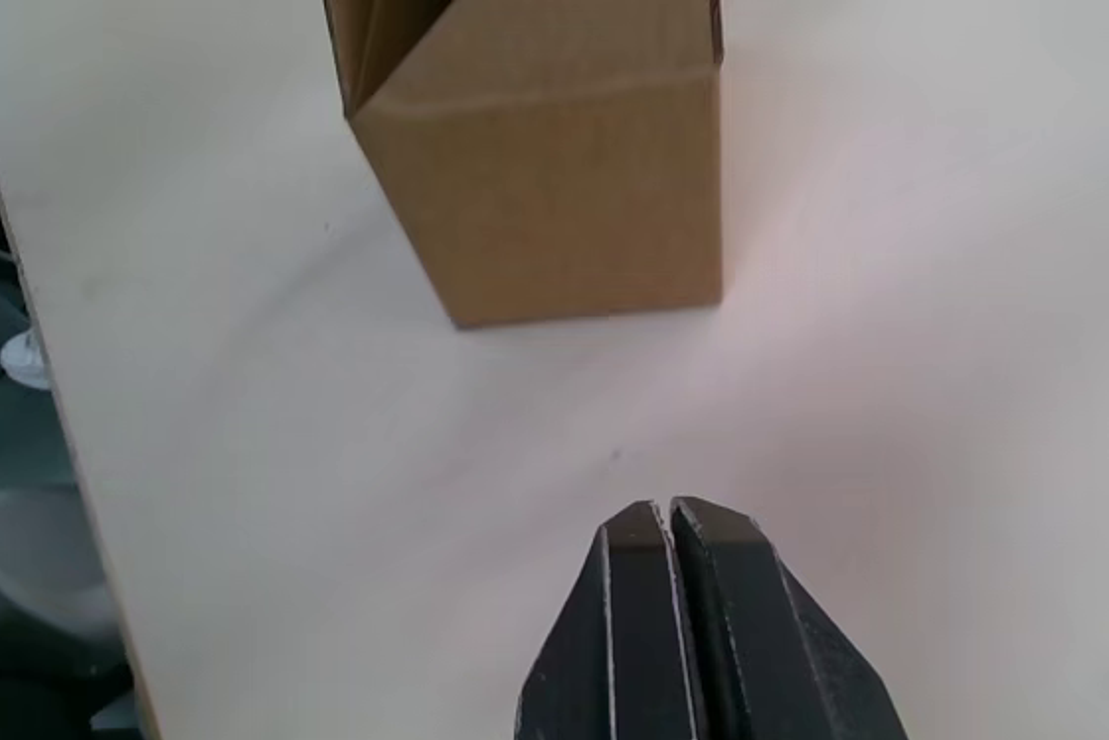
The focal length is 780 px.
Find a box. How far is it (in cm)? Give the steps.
Position in the image: (548, 179)
Endpoints: (370, 164), (718, 164)
Size in the image = 718 - 370 = 348 px
Real size ~ 6.5 cm
Distance from the camera = focal length * real size / size in the image = 780 * 6.5 / 348 = 14.6 cm
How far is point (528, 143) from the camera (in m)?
0.140
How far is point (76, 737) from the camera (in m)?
0.289
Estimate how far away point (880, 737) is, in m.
0.061
